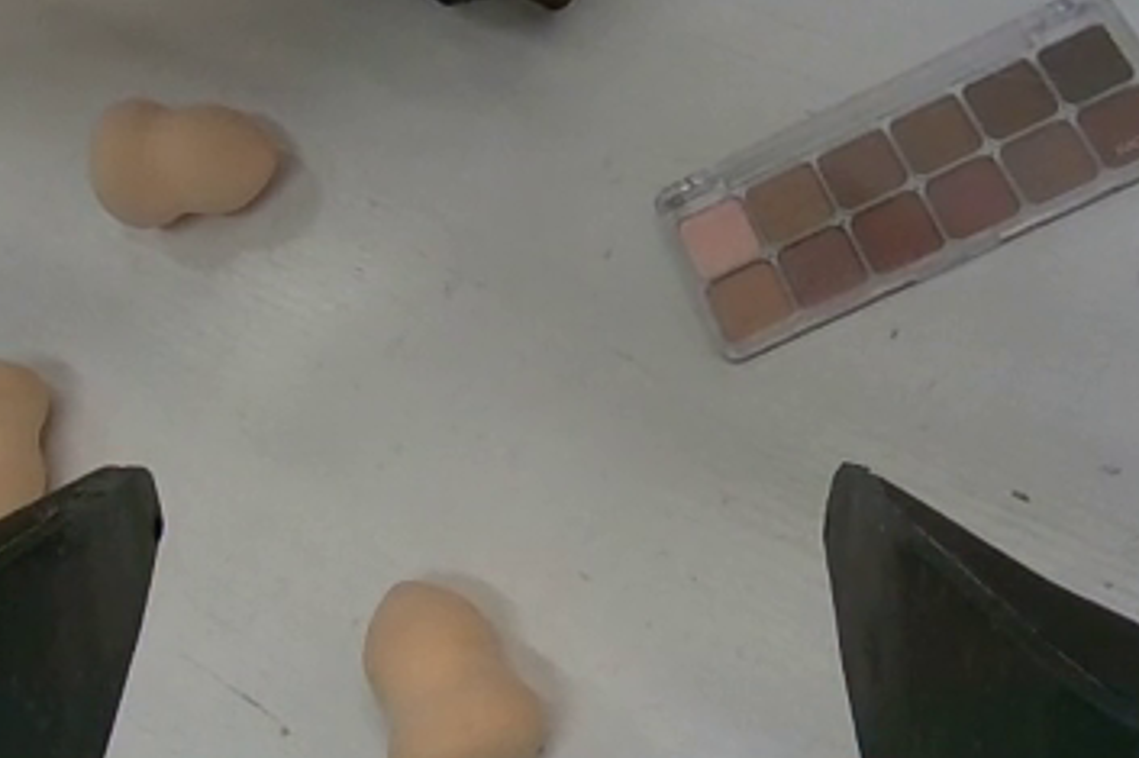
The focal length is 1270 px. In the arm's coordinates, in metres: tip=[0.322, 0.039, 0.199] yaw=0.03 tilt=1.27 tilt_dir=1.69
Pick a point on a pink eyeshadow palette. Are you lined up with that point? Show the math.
Pink eyeshadow palette: pixel (1047, 114)
Going straight down, the gripper lands at: (725, 682)
Offset right in the picture ≈ 0.092 m
Offset up in the picture ≈ 0.140 m
Picture right, in the arm's axes = (cos(yaw), sin(yaw)) = (cos(0.03), sin(0.03)) = (1.000, 0.030)
Picture up, in the arm's axes = (-sin(yaw), cos(yaw)) = (-0.030, 1.000)
Move = offset right × picture right + offset up × picture up = 0.092 × (1.000, 0.030) + 0.140 × (-0.030, 1.000) = (0.088, 0.143) m
New position = tip + move = (0.322, 0.039) + (0.088, 0.143) = (0.410, 0.182) m
Length of the move = √(0.088² + 0.143²) = 0.168 m
Lined up (within 0.02 m)? 0.168 ≥ 0.02, so no
